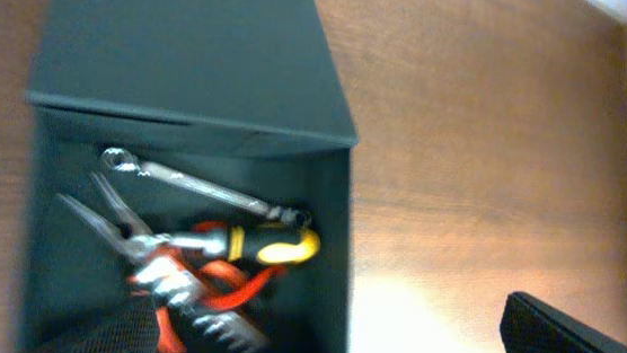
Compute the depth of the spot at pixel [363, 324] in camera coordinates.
358 mm
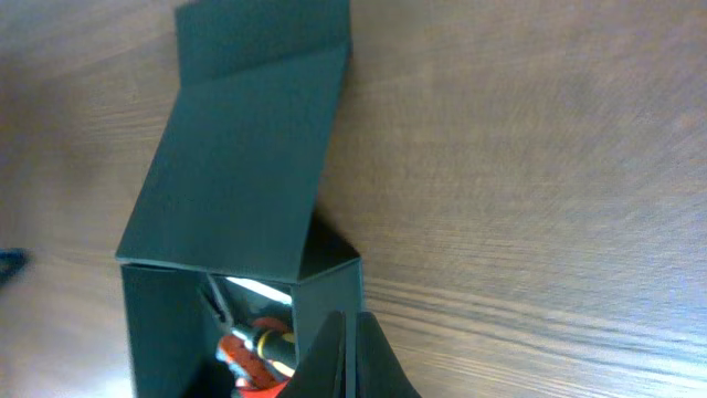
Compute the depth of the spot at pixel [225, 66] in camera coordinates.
337 mm
